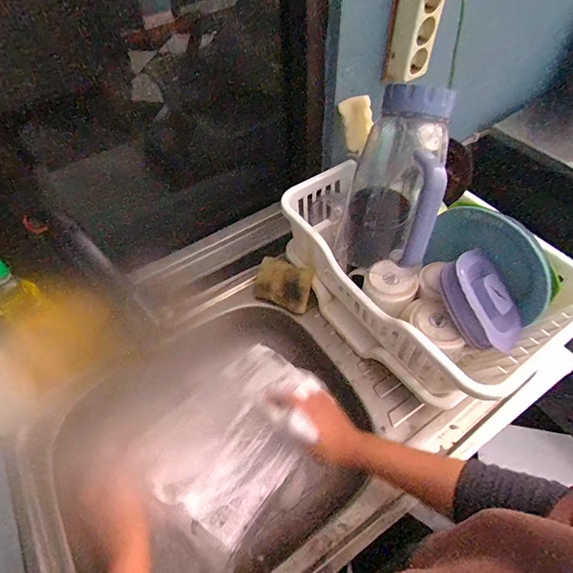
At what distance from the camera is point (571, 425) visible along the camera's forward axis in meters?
1.129

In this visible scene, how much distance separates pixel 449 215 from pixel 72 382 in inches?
25.47

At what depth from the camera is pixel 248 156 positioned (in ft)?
2.216

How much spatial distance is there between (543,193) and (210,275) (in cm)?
85.6

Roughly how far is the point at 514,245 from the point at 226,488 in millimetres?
478

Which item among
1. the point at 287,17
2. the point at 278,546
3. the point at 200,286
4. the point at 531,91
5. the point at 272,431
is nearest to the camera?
the point at 272,431

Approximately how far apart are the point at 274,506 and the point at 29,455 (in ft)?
1.260

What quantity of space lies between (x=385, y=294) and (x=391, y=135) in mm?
224

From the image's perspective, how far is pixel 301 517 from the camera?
0.618m

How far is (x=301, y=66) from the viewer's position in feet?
1.926

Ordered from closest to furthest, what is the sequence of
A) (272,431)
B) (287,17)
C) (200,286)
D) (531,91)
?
(272,431) → (287,17) → (200,286) → (531,91)

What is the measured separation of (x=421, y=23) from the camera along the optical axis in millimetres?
555

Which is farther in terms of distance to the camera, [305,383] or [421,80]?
[421,80]

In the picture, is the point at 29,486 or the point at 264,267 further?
the point at 264,267

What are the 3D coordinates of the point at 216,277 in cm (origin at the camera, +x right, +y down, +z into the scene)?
(-13.6, -1.7, 72.7)

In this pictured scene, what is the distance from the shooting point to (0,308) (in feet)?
1.746

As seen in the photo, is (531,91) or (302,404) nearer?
(302,404)

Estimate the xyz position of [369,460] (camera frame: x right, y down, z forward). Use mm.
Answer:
(100, 212, 454)

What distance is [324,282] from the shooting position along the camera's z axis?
67.5 cm

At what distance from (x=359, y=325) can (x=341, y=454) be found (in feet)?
0.763

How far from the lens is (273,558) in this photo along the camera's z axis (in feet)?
1.914

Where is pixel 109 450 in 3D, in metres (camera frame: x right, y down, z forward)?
(-0.287, 0.265, 0.605)

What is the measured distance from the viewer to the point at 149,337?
669 mm
